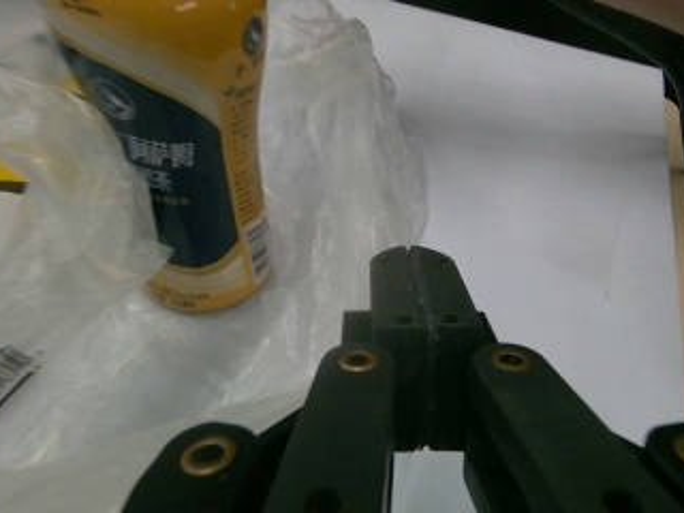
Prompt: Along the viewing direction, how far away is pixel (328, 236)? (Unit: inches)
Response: ~9.4 in.

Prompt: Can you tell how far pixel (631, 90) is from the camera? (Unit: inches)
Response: ~15.7 in.

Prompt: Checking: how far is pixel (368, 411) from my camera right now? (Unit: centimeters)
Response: ~6.2 cm.

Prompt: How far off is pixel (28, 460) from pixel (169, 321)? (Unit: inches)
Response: ~2.7 in.

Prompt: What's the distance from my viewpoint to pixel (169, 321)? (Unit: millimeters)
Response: ~205 mm.

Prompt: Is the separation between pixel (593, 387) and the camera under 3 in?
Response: No.

